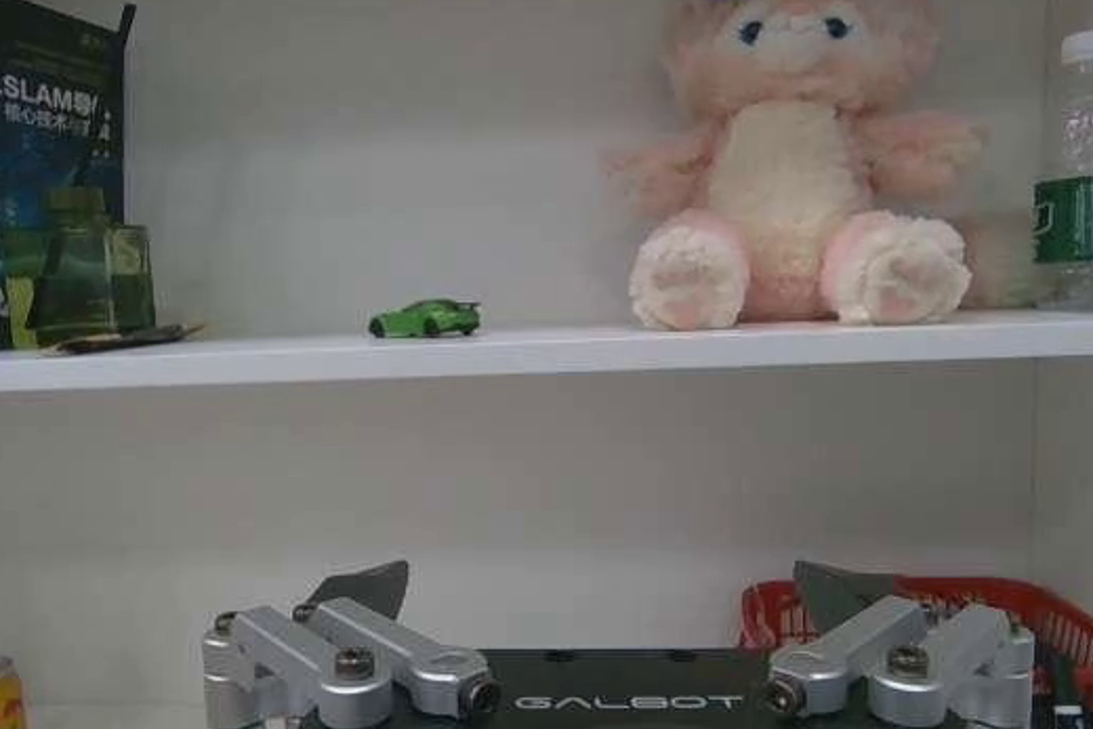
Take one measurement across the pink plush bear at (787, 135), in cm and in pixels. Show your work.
True span ≈ 20.1 cm
Opposite edges: (666, 139), (975, 130)
Apparent span = √((975 − 666)² + (139 − 130)²) = 309 px
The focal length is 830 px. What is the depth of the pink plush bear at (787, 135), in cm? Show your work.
Distance = focal length × true span ÷ apparent span = 830 × 20.1 ÷ 309 = 54.0 cm
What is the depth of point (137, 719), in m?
0.742
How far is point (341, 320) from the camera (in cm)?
71.2
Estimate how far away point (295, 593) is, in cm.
74.9
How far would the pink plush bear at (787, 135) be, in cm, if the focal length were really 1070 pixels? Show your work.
Distance = focal length × true span ÷ apparent span = 1070 × 20.1 ÷ 309 = 69.6 cm
